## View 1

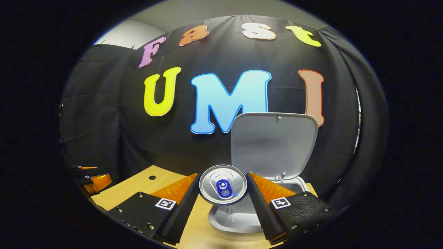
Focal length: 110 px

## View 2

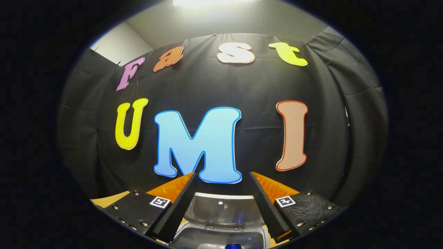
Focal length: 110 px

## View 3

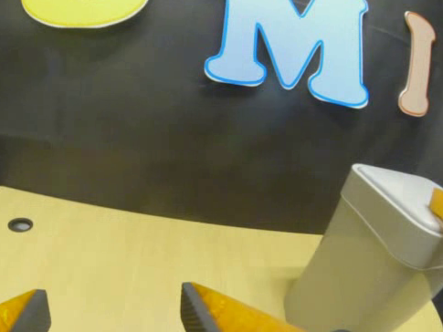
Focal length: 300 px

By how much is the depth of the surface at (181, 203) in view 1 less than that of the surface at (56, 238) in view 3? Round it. 47 centimeters
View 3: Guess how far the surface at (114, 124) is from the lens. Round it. Around 58 centimeters
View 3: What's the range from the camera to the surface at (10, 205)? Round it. Around 58 centimeters
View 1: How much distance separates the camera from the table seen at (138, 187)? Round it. Around 42 centimeters
